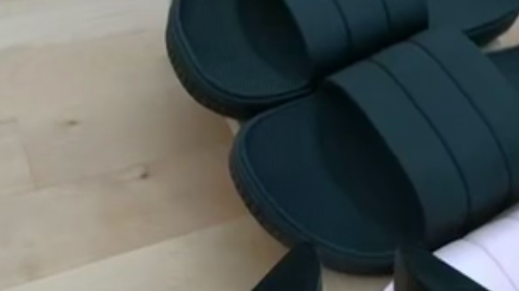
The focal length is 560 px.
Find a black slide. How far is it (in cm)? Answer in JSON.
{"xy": [377, 166], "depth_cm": 24.5}
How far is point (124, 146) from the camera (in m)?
0.306
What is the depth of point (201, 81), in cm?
25.8
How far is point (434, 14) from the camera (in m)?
0.296
